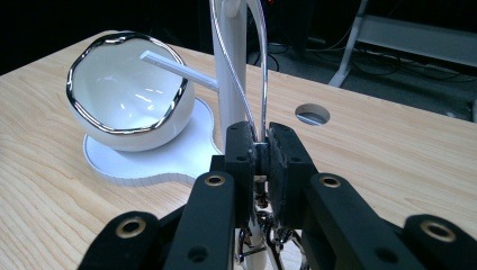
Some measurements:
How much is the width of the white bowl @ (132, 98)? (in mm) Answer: I'd estimate 134 mm.
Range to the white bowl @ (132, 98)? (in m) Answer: Depth: 0.317 m.
